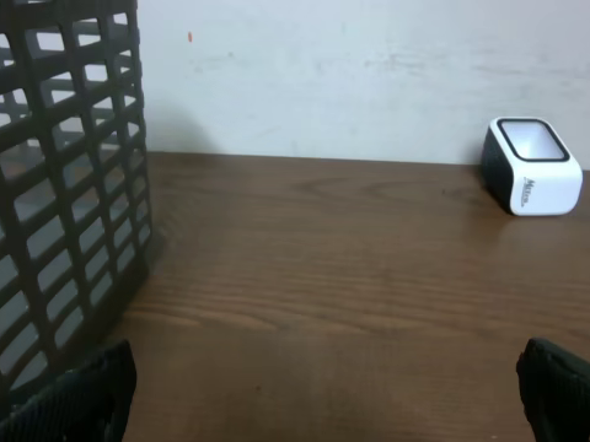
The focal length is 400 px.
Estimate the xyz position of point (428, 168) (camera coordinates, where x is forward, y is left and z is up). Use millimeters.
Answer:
(574, -196, 77)

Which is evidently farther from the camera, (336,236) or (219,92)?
(219,92)

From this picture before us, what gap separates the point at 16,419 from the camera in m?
0.068

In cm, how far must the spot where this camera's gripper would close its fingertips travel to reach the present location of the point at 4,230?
16.9

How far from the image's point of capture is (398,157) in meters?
0.591

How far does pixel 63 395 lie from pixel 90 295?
227 mm

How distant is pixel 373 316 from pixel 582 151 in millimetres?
469

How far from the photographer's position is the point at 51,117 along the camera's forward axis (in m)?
0.215

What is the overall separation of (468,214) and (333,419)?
31.2 centimetres

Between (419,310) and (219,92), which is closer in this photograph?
(419,310)

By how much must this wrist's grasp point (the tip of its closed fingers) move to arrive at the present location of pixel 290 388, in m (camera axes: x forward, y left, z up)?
(0.180, 0.009, -0.082)

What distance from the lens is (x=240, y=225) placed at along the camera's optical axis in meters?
0.451

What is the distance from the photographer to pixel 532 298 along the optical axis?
34.2 cm

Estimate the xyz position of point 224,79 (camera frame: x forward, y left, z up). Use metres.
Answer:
(0.551, 0.095, 0.193)

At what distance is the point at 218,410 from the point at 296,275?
14.5 centimetres

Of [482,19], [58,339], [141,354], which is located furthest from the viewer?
[482,19]

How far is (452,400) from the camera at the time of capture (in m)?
0.263

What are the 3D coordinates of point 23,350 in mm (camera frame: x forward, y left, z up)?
(217, 141, -68)

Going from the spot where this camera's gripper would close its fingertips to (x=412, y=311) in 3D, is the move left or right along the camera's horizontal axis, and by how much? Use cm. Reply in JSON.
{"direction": "right", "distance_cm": 9.4}

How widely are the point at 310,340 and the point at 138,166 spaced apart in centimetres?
19.3

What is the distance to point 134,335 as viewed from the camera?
1.043 ft

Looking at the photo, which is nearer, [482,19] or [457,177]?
[482,19]

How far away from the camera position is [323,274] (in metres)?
0.377

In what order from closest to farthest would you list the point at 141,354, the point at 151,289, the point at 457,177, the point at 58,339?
the point at 58,339
the point at 141,354
the point at 151,289
the point at 457,177

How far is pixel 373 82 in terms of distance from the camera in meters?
0.537

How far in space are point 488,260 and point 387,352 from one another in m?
0.166

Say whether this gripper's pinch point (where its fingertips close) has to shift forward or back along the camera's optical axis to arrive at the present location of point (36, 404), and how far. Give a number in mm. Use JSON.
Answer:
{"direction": "back", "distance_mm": 23}
